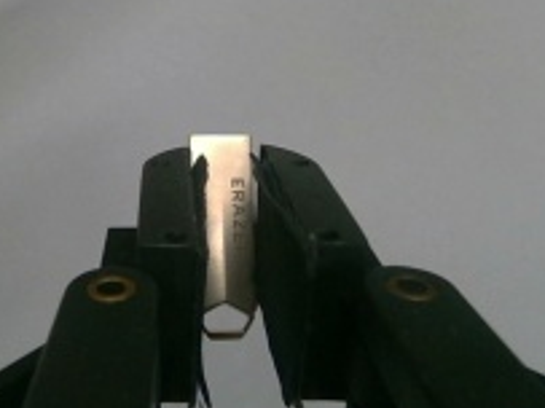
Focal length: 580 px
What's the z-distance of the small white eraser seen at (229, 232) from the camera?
I'd say 94 mm.
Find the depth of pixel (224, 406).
I'd estimate 167 mm.
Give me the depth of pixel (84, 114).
Its depth is about 188 mm.
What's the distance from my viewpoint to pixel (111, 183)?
182 mm or so.
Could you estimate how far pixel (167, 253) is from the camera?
77 mm or so.
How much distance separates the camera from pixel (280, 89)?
Estimated at 212 mm.
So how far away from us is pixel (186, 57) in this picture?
That's 207 mm.
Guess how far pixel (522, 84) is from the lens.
242 mm.
